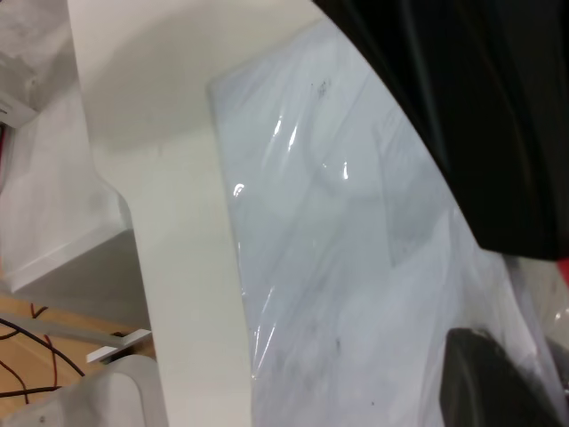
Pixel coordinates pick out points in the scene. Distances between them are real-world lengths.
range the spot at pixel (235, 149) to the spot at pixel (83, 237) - 41.6 centimeters
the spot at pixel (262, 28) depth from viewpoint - 38.5 centimeters
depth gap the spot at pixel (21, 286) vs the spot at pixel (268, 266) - 42.0 centimeters
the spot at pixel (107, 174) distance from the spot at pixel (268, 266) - 16.8 centimeters
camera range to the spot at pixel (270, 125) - 35.0 centimeters
